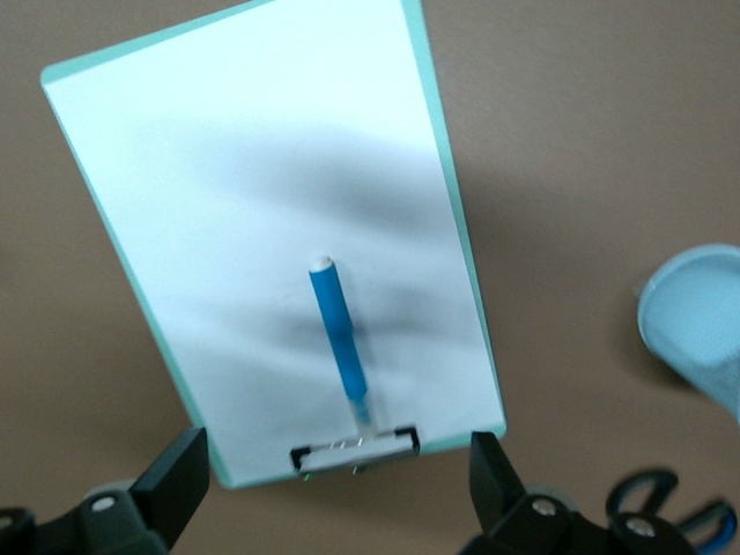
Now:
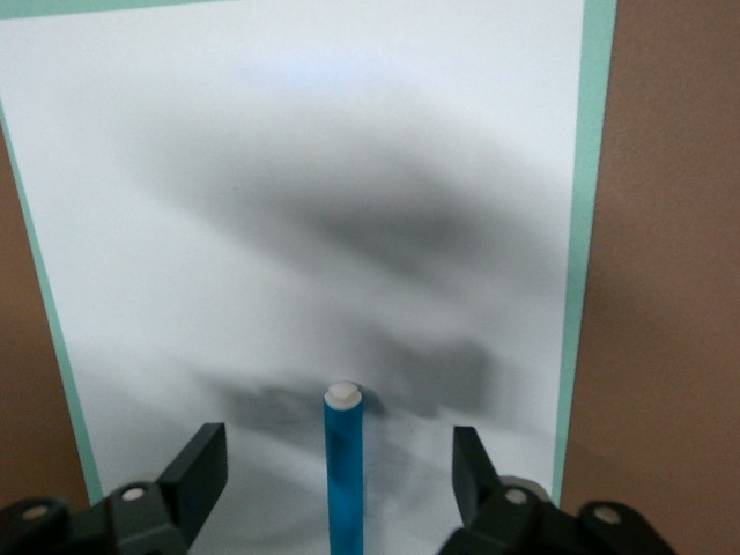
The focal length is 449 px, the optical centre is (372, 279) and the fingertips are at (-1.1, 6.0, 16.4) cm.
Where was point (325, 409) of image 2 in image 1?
[311, 276]
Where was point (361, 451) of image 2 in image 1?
[340, 290]
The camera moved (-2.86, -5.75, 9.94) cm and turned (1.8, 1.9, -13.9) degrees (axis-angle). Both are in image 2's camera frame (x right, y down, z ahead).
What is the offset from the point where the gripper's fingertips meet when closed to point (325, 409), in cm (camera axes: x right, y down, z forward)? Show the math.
In image 1: (311, 276)
Lens distortion: small
With the camera's turn undone = (311, 276) rotated by (-1.8, -1.9, 13.9) degrees = (297, 274)
Disparity in y = 274 - 409 = -135 px
Pixels from centre = 274 - 279 = -5 px
Depth = (focal length * move down - pixels from centre * move ahead) / disparity = (449 * (-5.75) - (-5) * 9.94) / (-135) = (-2581.75 - (-49.7)) / (-135) = -2532.05 / (-135) = 18.8 cm
Right of the camera = (x - centre x) * depth / focal length = (325 - 372) * 18.8 / 449 = -2.0 cm
Down from the camera = (y - centre y) * depth / focal length = (409 - 279) * 18.8 / 449 = 5.4 cm
Offset = (right, down, depth) - fingertips = (-2.0, 5.4, 18.8) - (-1.1, 6.0, 16.4) = (-0.9, -0.6, 2.4) cm
Between the fingers? no
